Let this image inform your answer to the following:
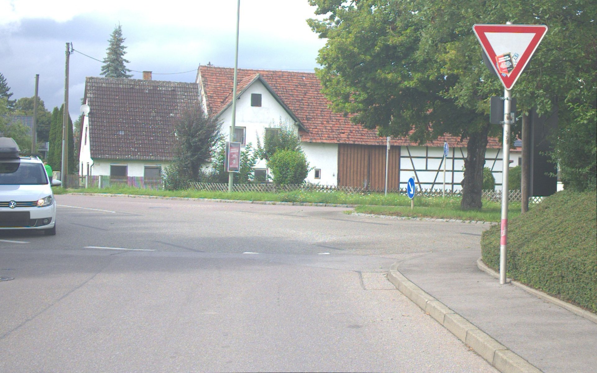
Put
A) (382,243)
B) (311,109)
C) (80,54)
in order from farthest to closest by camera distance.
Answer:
(311,109) > (80,54) > (382,243)

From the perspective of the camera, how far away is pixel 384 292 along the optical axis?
42.6 ft

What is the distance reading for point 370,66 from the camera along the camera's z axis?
98.3ft

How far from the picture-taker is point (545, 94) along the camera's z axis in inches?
534

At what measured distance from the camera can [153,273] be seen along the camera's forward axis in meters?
14.8

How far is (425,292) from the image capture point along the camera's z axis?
1195cm

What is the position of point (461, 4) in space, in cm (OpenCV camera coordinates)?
(220, -236, 1422)

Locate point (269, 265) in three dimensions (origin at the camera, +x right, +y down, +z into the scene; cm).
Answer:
(-40, 123, 1584)

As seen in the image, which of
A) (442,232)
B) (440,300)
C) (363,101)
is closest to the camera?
(440,300)

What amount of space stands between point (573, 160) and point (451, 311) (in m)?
4.23

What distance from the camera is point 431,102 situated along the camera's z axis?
102 ft

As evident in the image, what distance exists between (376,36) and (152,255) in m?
13.6

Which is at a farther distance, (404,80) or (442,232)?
(404,80)

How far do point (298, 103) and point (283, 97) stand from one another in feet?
8.11

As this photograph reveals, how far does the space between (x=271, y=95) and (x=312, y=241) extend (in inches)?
1874

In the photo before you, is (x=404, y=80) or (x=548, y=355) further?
(x=404, y=80)

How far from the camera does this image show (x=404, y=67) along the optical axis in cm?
2938

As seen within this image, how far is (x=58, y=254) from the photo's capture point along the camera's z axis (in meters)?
17.8

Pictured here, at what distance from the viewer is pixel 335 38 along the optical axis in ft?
103

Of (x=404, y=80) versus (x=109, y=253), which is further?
(x=404, y=80)

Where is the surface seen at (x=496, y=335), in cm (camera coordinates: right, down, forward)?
(167, 127, 892)

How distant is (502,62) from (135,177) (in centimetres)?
4531

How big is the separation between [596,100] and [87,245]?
10.0m
